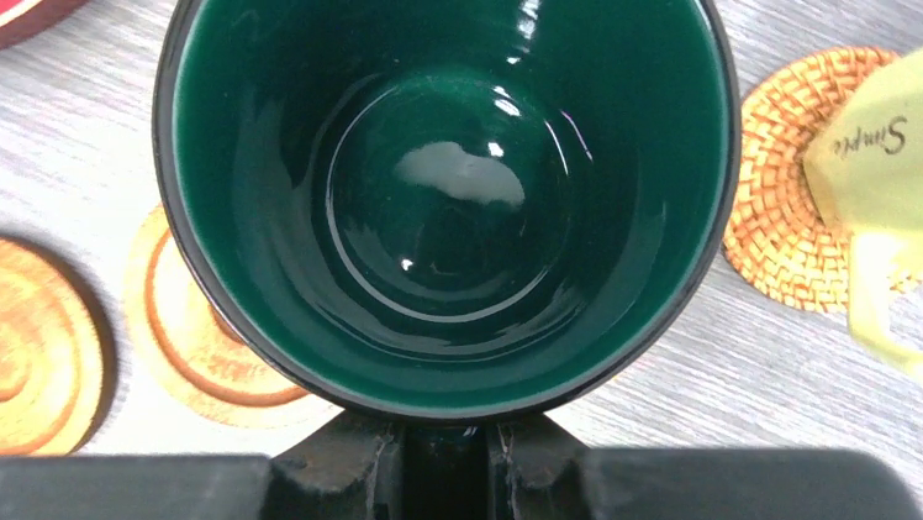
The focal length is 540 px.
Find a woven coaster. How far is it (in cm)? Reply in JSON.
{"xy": [785, 252], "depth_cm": 22.2}
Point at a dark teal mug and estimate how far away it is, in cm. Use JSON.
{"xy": [447, 163], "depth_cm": 13.6}
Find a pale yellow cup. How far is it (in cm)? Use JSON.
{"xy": [897, 155], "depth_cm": 15.5}
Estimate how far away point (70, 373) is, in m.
0.23
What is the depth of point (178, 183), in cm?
8.1
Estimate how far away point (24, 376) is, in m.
0.23
